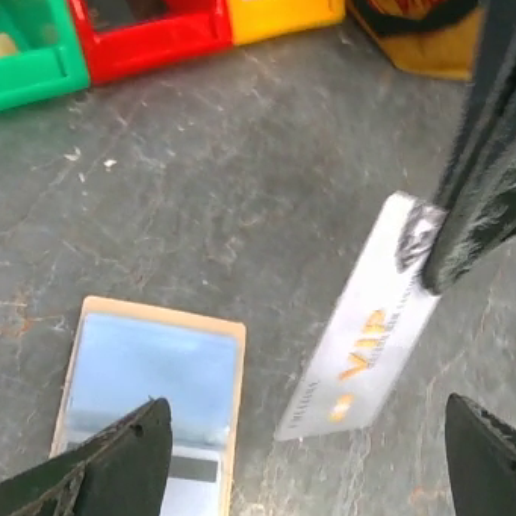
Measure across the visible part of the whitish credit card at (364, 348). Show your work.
Real size ≈ 8.7 cm
Opposite edges: (324, 433), (432, 208)
Size in the image = sqrt((432 - 324)^2 + (433 - 208)^2) = 250 px
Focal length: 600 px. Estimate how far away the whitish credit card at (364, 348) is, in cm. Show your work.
Depth = focal length * real size / size in the image = 600 * 8.7 / 250 = 20.9 cm
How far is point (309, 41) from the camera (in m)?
0.534
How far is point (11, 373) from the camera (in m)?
0.343
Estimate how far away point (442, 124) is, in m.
0.551
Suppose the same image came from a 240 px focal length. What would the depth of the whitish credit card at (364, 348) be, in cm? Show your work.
Depth = focal length * real size / size in the image = 240 * 8.7 / 250 = 8.4 cm
